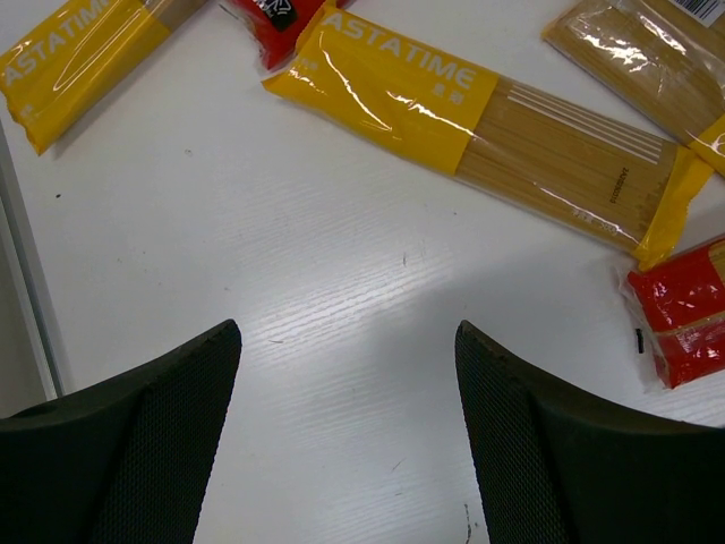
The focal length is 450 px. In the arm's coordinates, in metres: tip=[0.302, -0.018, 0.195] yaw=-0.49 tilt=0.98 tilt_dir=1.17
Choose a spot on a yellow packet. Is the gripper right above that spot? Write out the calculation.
Yellow packet: pixel (620, 184)
Spot straight below the gripper: (388, 321)
Gap right in the image ≈ 0.155 m
Gap up in the image ≈ 0.090 m
Image right, in the arm's axes = (cos(yaw), sin(yaw)) = (cos(-0.49), sin(-0.49)) = (0.882, -0.471)
Image up, in the arm's axes = (-sin(yaw), cos(yaw)) = (0.471, 0.882)
Move = gap right × image right + gap up × image up = 0.155 × (0.882, -0.471) + 0.090 × (0.471, 0.882) = (0.179, 0.006) m
New position = tip + move = (0.302, -0.018) + (0.179, 0.006) = (0.481, -0.012) m
Distance to move = √(0.179² + 0.006²) = 0.179 m
Lined up (within 0.02 m)? 0.179 ≥ 0.02, so no
